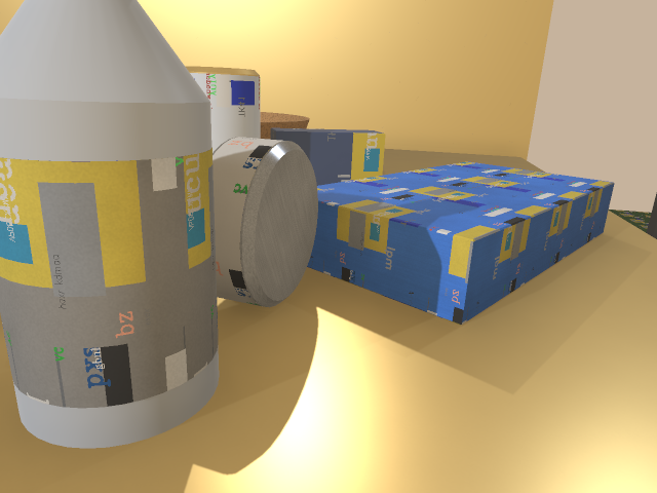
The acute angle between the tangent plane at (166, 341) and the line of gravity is 0°.
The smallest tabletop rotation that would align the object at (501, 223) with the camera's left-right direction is 47°.
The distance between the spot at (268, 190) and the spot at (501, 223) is 13 cm.
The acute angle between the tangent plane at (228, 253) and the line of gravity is 4°.
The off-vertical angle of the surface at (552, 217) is 0°.
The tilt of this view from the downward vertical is 72°.
